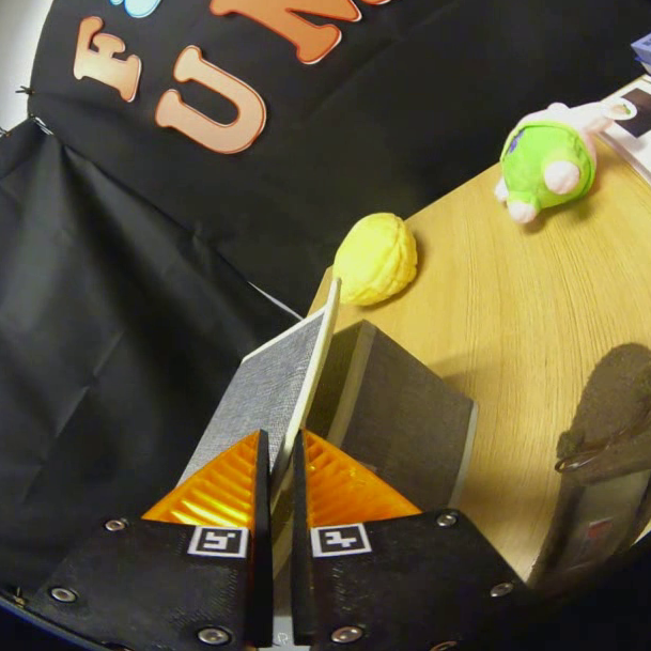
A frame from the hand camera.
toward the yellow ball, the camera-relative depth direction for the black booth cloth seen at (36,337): closer
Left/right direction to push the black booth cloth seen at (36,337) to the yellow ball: right.
